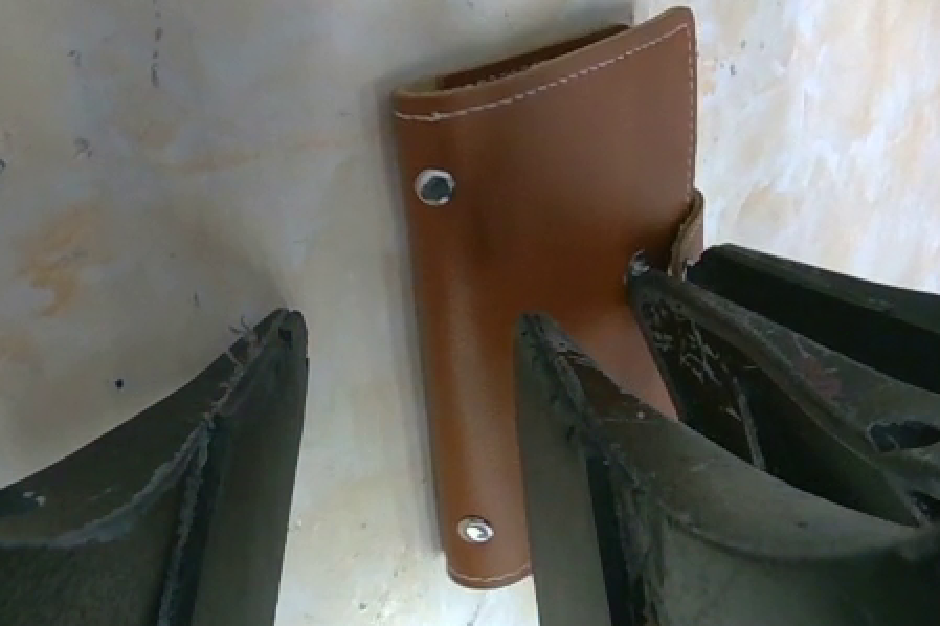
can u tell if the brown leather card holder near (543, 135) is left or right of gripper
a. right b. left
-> a
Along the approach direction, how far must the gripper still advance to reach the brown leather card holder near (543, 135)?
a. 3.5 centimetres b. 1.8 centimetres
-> a
